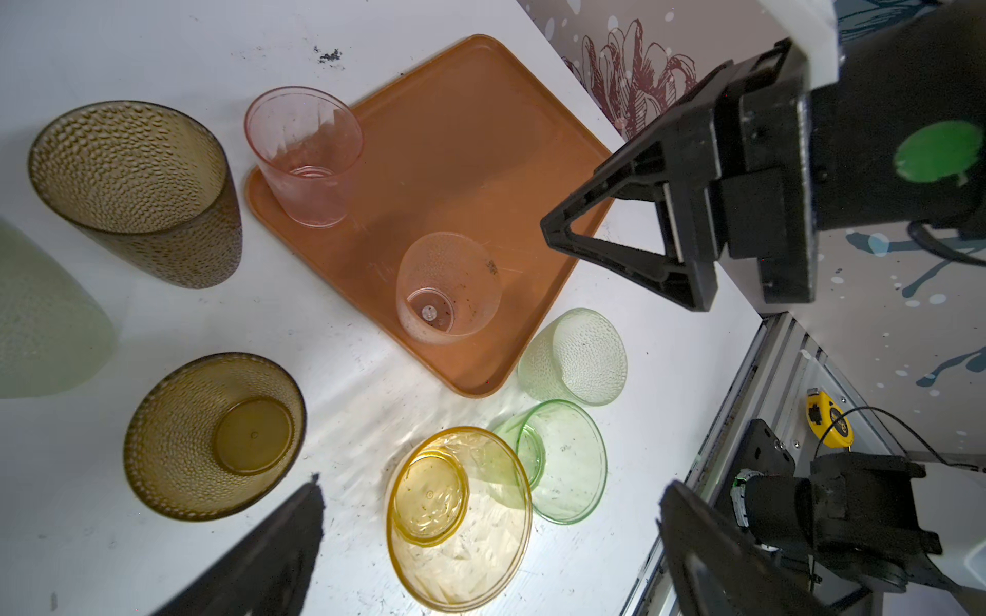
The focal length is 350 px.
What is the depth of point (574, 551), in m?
0.30
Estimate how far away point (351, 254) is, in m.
0.30
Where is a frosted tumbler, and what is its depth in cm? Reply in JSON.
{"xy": [303, 129], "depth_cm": 27.1}
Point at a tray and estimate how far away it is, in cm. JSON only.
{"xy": [477, 152], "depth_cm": 39.6}
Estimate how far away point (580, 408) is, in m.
0.26
